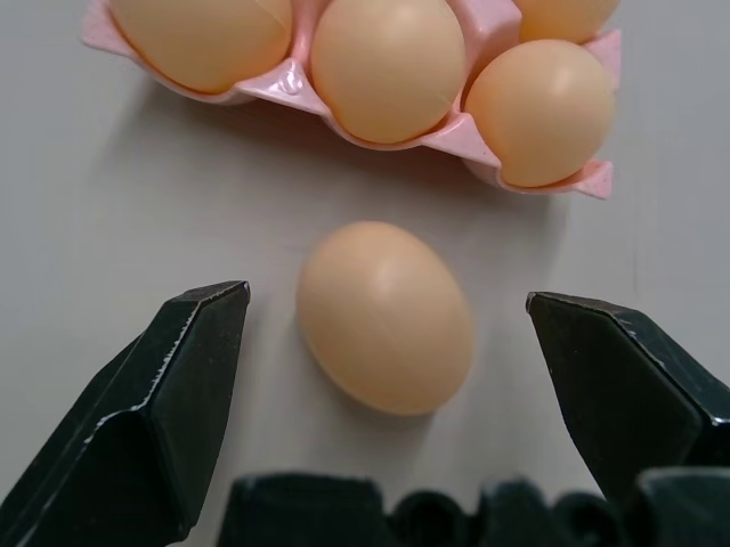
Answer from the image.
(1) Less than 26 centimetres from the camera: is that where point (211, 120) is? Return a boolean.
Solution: true
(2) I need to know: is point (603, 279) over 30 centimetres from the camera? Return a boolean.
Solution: false
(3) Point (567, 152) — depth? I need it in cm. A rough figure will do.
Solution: 11 centimetres
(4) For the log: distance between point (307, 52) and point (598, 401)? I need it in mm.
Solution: 97 millimetres
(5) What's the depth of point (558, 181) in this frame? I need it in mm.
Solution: 124 millimetres
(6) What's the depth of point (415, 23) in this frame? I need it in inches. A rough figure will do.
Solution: 4 inches
